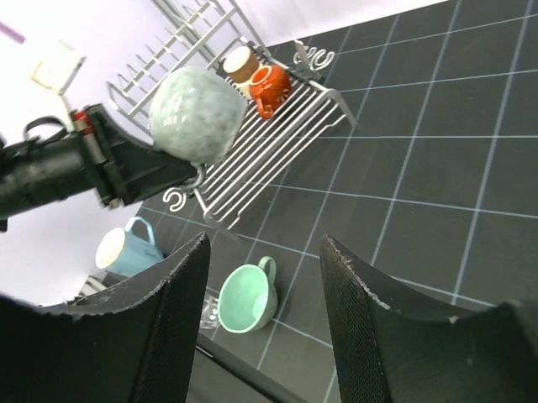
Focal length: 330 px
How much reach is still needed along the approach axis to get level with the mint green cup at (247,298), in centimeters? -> 12.6
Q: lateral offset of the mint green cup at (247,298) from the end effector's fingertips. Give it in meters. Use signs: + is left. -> +0.032
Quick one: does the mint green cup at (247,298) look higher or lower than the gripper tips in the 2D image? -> lower
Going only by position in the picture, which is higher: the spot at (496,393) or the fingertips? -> the fingertips
